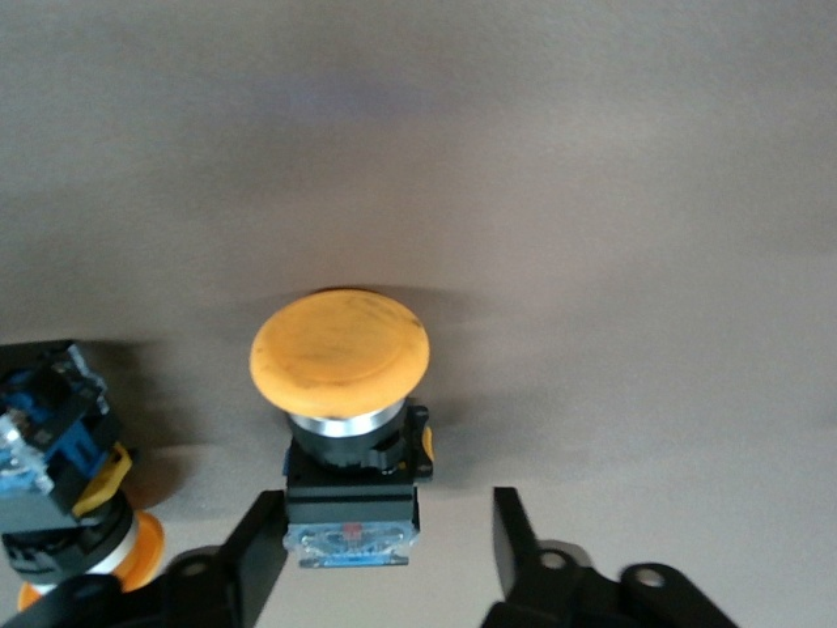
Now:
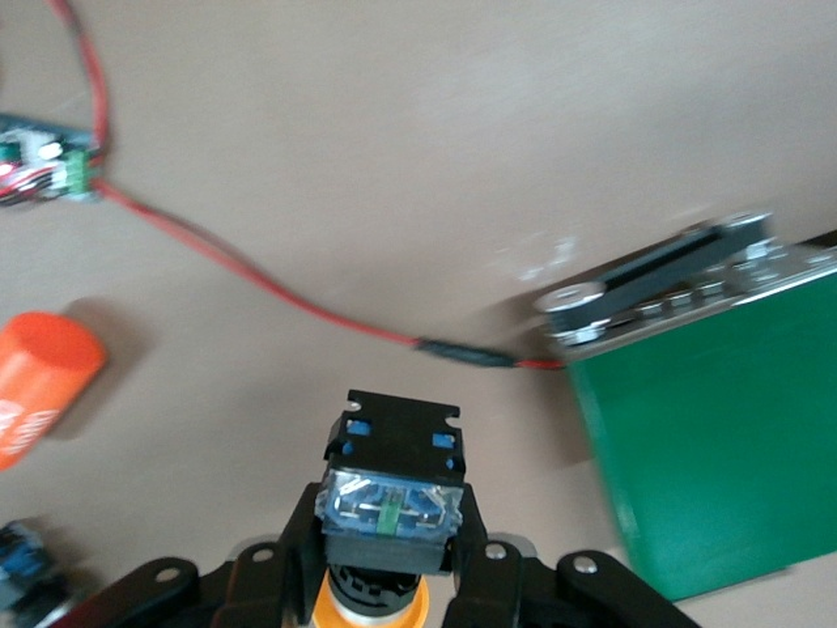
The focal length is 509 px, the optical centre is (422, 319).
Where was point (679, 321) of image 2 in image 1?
out of view
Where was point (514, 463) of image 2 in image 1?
out of view
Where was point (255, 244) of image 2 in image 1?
out of view
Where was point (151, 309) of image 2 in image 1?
out of view
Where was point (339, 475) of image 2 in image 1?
moved
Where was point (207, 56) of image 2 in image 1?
out of view
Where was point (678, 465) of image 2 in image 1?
out of view
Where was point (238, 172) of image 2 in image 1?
out of view
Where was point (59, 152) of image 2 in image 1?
out of view
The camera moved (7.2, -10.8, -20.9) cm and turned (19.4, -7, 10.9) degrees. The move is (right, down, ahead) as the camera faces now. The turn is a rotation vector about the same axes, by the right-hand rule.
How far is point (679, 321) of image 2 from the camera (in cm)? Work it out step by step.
Same point in image 1: out of view, so can't triangulate
Depth ≈ 22.7 cm
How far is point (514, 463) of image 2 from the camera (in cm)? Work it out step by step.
Same point in image 1: out of view, so can't triangulate
Depth ≈ 32.1 cm
